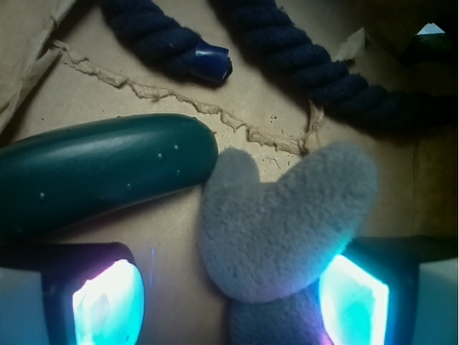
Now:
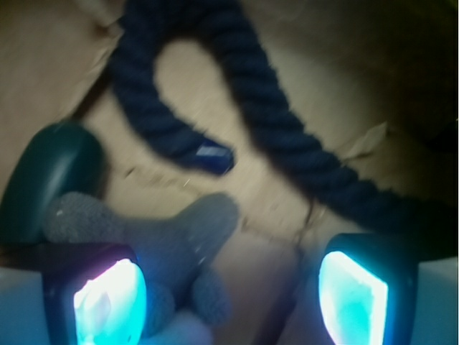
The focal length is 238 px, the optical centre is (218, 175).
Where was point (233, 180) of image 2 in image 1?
[231, 90]
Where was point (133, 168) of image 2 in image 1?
[127, 78]
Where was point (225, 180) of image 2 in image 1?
[223, 90]
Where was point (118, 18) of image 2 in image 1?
out of view
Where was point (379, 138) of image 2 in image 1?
[359, 44]
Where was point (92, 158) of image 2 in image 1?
moved
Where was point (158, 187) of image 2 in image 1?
[155, 97]
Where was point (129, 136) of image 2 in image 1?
[119, 48]
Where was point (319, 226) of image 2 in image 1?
[320, 130]
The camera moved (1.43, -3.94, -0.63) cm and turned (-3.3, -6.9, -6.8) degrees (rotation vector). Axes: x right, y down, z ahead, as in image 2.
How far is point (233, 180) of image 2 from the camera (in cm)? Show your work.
Match in image 1: (231, 90)
Lens distortion: small
With the camera's turn undone = (231, 90) rotated by (3.3, 6.9, 6.8) degrees = (272, 77)
Shift in y = 77 - 180 = -103 px
Pixels from centre = 77 - 175 = -98 px
Depth = (focal length * move down - pixels from centre * move ahead) / shift = (238 * (-3.94) - (-98) * (-0.63)) / (-103) = (-937.72 - 61.74) / (-103) = -999.46 / (-103) = 9.7 cm
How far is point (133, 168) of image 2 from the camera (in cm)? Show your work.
Match in image 1: (127, 78)
Lens distortion: small
With the camera's turn undone = (127, 78) rotated by (3.3, 6.9, 6.8) degrees = (169, 57)
Shift in y = 57 - 168 = -111 px
Pixels from centre = 57 - 175 = -118 px
Depth = (focal length * move down - pixels from centre * move ahead) / shift = (238 * (-3.94) - (-118) * (-0.63)) / (-111) = (-937.72 - 74.34) / (-111) = -1012.06 / (-111) = 9.1 cm
